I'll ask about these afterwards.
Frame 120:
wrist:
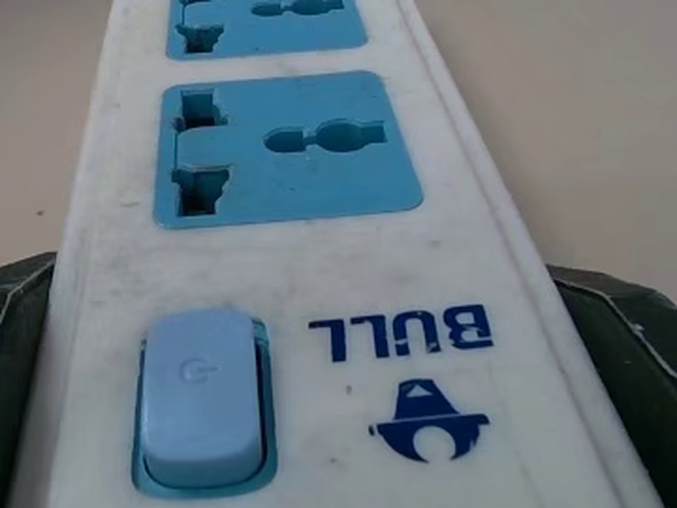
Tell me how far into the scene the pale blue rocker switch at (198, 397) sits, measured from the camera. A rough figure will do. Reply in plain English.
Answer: 66 mm or so.
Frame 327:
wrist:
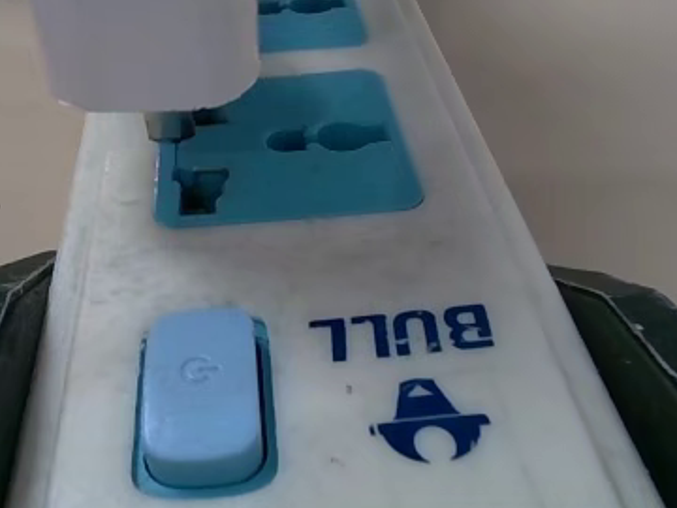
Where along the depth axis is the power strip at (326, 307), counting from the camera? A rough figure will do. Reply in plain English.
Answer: 75 mm or so.
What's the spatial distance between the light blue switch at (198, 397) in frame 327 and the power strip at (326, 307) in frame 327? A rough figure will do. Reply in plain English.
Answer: About 17 mm apart.
